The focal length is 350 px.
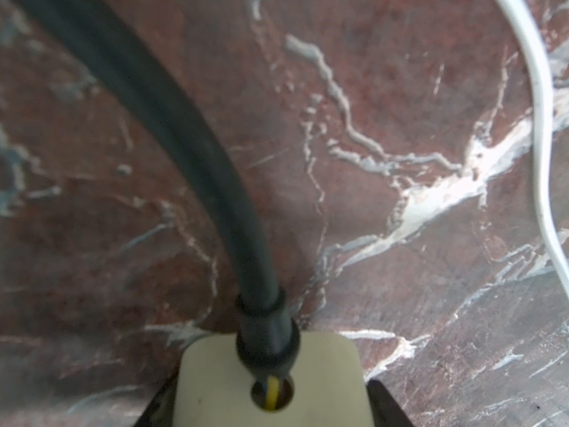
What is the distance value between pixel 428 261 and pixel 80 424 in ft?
0.355

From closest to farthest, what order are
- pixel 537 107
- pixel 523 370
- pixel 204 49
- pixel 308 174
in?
1. pixel 204 49
2. pixel 308 174
3. pixel 537 107
4. pixel 523 370

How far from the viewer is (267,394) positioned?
77 millimetres

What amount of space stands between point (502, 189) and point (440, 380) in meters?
0.098

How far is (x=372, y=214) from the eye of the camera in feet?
0.309

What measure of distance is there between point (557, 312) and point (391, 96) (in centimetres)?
17.8

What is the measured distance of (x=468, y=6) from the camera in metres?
0.074

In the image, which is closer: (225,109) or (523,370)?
(225,109)

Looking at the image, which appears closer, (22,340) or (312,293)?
(22,340)

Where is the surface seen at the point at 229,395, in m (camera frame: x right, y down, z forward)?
(-0.012, 0.037, 0.078)

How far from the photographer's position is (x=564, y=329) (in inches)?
8.12

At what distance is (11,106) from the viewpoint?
5.0 cm

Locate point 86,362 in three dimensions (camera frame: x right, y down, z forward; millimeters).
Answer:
(-46, 32, 79)

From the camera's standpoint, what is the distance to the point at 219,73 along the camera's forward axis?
0.060 metres

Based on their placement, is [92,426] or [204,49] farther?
[92,426]

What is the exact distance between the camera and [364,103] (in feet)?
0.247

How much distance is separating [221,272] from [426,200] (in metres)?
0.060

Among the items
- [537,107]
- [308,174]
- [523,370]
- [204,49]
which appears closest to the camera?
[204,49]

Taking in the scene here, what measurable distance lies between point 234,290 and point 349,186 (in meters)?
0.037

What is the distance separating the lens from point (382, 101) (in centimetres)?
7.7

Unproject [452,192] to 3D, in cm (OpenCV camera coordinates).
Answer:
(4.9, -0.6, 10.3)

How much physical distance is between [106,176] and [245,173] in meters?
0.026

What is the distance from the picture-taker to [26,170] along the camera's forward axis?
5.5 cm
